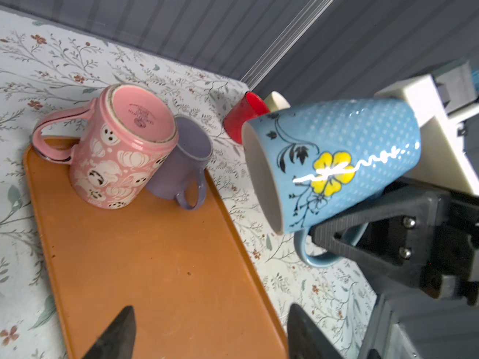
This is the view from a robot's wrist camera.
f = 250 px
To get closer to the blue dotted mug seen at x=334, y=164, which way should the gripper slide sideways in the camera's view, left or right?
Right.
If you removed whichever of the pink mug seen at x=121, y=149 or the blue dotted mug seen at x=334, y=164 is further right in the image, which would remain?
The pink mug.
Would shoving the pink mug seen at x=121, y=149 leftward bring it closer to the middle of the picture?
No.
